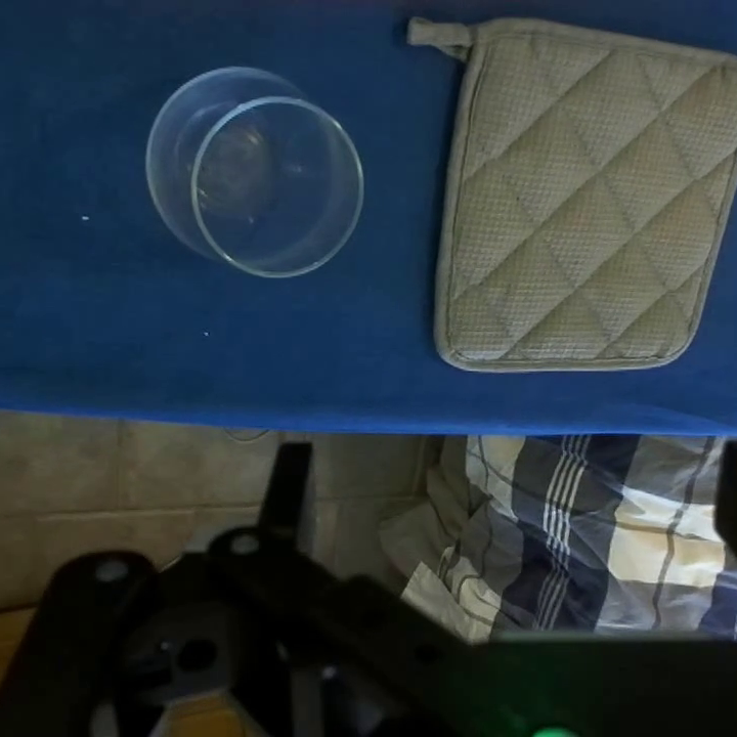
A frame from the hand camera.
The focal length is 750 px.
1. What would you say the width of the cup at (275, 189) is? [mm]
105 mm
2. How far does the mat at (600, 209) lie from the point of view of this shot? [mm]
468 mm
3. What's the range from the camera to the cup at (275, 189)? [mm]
397 mm
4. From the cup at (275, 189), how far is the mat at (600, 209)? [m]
0.21 m
